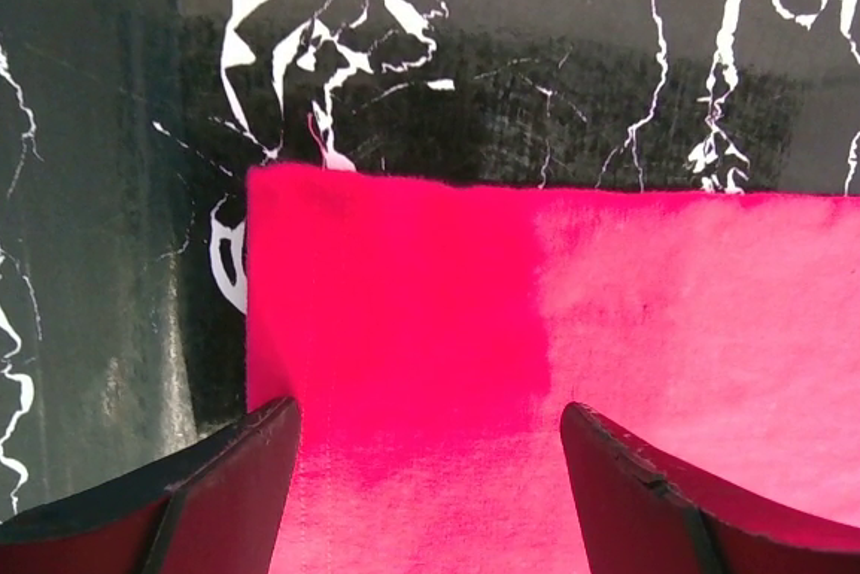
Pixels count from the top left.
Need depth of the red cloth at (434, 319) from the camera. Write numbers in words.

fifteen centimetres

